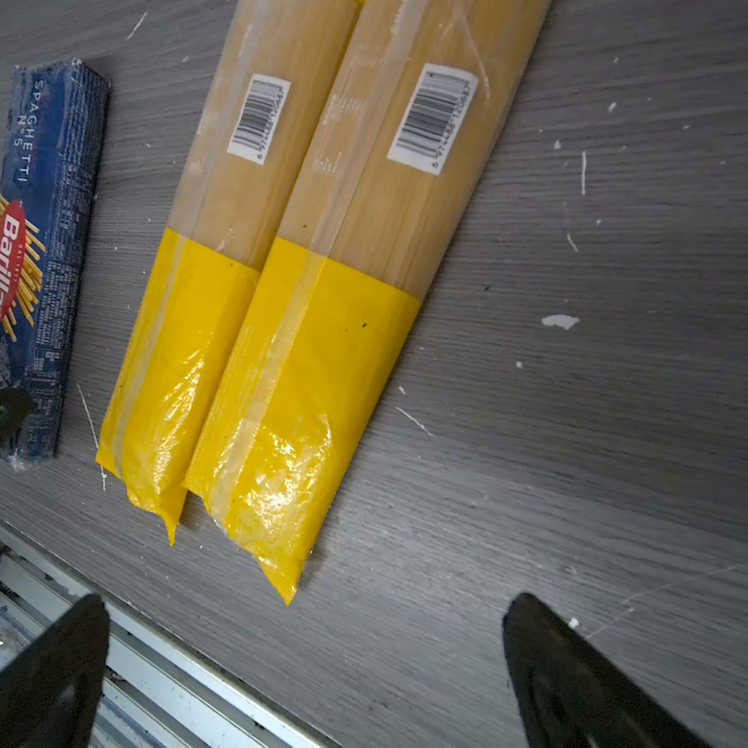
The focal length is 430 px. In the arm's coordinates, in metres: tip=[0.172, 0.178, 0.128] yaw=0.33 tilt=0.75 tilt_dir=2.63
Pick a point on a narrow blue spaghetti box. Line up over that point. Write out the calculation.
Narrow blue spaghetti box: at (59, 94)
Spot straight below the gripper: (441, 503)
Offset right in the picture: about -0.244 m
Offset up in the picture: about 0.243 m
Picture right, in the arm's axes = (cos(yaw), sin(yaw)) = (cos(0.33), sin(0.33)) = (0.946, 0.324)
Picture up, in the arm's axes = (-sin(yaw), cos(yaw)) = (-0.324, 0.946)
Move = offset right * picture right + offset up * picture up = -0.244 * (0.946, 0.324) + 0.243 * (-0.324, 0.946) = (-0.310, 0.151) m
New position = tip + move = (0.172, 0.178) + (-0.310, 0.151) = (-0.138, 0.329) m
Distance to move = sqrt((-0.310)^2 + 0.151^2) = 0.345 m
Lined up already (within 0.02 m)? 0.345 >= 0.02, so no
